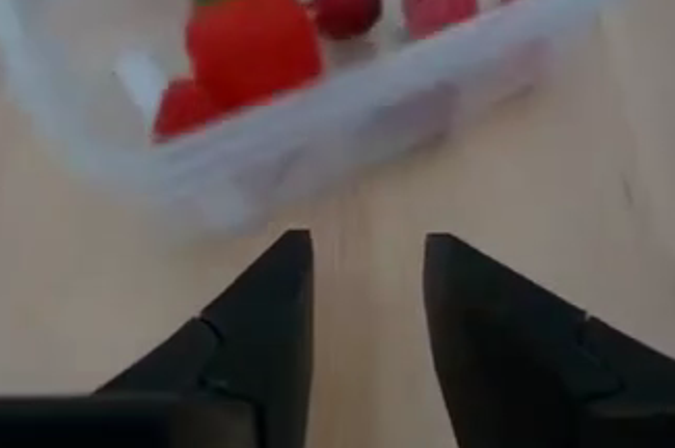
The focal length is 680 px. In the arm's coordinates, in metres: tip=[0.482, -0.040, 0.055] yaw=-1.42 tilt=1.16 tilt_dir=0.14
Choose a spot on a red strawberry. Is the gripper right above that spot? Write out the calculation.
Red strawberry: pixel (252, 40)
Spot straight below the gripper: (348, 421)
Offset right in the image ≈ -0.025 m
Offset up in the image ≈ 0.091 m
Image right, in the arm's axes = (cos(yaw), sin(yaw)) = (cos(-1.42), sin(-1.42)) = (0.150, -0.989)
Image up, in the arm's axes = (-sin(yaw), cos(yaw)) = (0.989, 0.150)
Move = offset right × image right + offset up × image up = -0.025 × (0.150, -0.989) + 0.091 × (0.989, 0.150) = (0.086, 0.038) m
New position = tip + move = (0.482, -0.040) + (0.086, 0.038) = (0.568, -0.002) m
Distance to move = √(0.086² + 0.038²) = 0.094 m
Lined up (within 0.02 m)? 0.094 ≥ 0.02, so no
